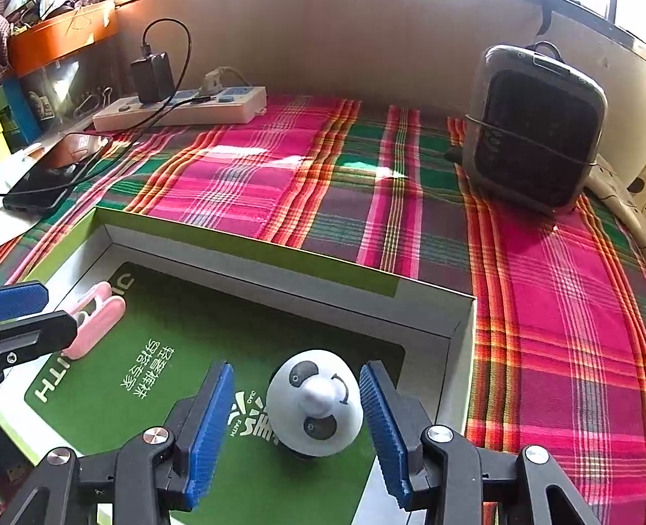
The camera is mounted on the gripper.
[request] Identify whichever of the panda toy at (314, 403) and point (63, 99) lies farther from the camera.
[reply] Point (63, 99)
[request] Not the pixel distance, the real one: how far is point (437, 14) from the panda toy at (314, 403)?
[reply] About 46.0 centimeters
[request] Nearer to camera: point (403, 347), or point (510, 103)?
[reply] Point (403, 347)
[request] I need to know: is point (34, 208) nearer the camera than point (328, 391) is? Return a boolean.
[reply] False
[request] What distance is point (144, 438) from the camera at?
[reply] About 6.8 centimeters
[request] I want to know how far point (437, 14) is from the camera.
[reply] About 33.4 centimeters
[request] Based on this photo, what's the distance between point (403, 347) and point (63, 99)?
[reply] About 64.3 centimeters
